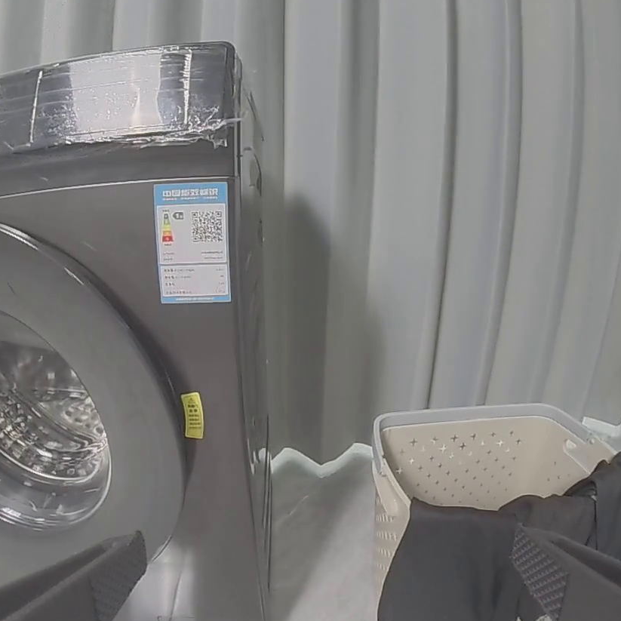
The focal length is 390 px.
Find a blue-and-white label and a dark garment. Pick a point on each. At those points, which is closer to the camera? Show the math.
Blue-and-white label: pixel (193, 234), depth ≈ 33.8 cm
Dark garment: pixel (454, 580), depth ≈ 44.3 cm
Comparison: 33.8 < 44.3
Answer: blue-and-white label
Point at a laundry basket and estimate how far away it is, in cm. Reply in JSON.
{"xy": [474, 456], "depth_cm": 70.9}
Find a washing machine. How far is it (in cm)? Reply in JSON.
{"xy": [47, 238], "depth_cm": 32.5}
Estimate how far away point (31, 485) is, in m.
0.474
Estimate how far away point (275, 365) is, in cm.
98.4
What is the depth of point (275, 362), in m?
0.984
